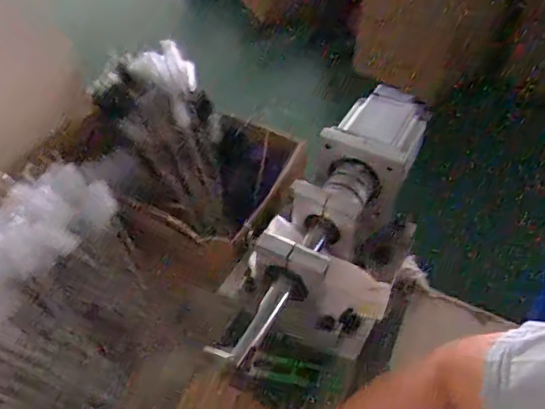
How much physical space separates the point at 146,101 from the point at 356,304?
36.9 centimetres

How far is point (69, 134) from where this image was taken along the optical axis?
26.07 inches

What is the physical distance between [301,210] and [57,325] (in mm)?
249

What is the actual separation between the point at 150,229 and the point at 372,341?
256 millimetres

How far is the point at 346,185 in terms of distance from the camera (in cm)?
48.1

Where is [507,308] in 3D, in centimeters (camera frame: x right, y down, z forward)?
(25.3, 11.2, 54.0)

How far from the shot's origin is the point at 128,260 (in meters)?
0.521

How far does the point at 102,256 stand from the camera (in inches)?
20.21

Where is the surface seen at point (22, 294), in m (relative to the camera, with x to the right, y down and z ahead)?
(-0.226, 0.081, 0.453)

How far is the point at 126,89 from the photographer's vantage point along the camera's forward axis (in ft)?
2.091

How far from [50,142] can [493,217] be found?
1.772 feet

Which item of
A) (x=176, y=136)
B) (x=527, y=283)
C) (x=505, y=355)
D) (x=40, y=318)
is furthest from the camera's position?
(x=176, y=136)

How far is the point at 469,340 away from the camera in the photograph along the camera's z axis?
1.251 feet

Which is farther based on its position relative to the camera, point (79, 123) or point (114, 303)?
point (79, 123)

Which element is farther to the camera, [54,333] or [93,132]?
[93,132]

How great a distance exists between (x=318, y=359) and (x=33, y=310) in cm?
26.3

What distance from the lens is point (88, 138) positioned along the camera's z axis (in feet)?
2.170

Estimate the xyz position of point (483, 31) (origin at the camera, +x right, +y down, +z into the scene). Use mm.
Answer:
(192, -157, 454)

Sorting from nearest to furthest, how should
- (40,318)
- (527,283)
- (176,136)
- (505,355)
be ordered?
(505,355), (40,318), (527,283), (176,136)

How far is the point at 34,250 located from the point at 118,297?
0.299 ft

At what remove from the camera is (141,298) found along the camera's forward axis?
20.06 inches

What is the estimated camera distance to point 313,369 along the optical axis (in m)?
0.463

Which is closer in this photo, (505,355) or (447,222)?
(505,355)
